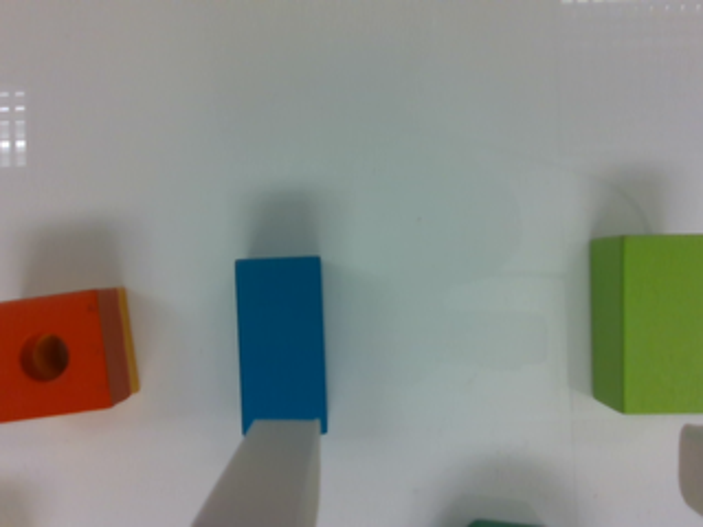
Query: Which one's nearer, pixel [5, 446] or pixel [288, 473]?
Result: Going with pixel [288, 473].
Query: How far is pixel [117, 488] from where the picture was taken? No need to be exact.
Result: The depth is 25 cm.
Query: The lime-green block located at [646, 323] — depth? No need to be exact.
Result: Its depth is about 23 cm.
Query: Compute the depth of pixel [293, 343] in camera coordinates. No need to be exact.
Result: Close to 23 cm.
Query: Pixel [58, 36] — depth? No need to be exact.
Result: Roughly 25 cm from the viewpoint.
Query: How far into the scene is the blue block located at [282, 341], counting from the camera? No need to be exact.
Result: Looks like 23 cm.
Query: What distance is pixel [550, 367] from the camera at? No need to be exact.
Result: Looks like 25 cm.
